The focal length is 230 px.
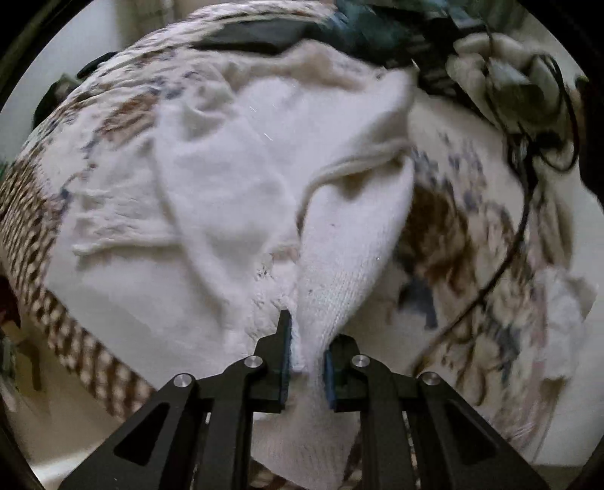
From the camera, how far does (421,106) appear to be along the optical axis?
36.8 centimetres

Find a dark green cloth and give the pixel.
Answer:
(370,29)

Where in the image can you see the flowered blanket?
[471, 234]

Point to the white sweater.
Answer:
[234,210]

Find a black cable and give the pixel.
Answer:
[517,245]

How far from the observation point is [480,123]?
0.417 meters

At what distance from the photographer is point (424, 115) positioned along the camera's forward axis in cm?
35.5
